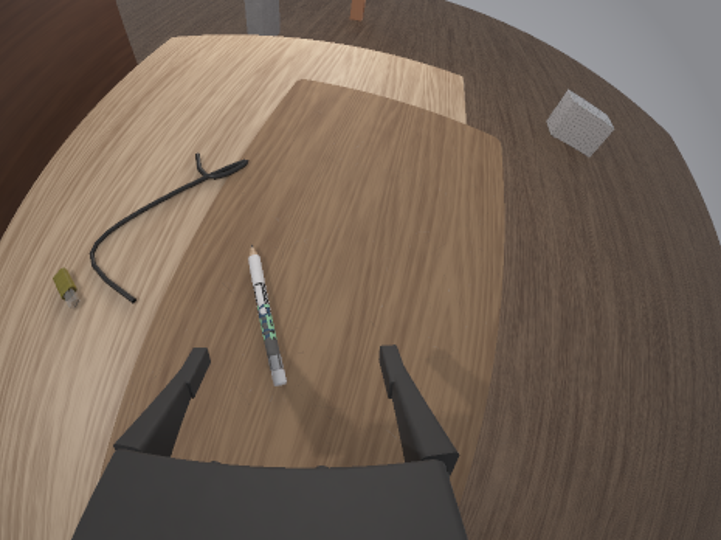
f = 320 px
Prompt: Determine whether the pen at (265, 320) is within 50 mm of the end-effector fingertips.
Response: no

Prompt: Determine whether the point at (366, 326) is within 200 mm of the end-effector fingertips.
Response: yes

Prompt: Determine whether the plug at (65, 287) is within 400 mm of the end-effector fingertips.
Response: yes

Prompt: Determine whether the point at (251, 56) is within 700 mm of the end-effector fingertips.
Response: yes

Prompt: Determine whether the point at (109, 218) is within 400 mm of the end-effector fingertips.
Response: yes

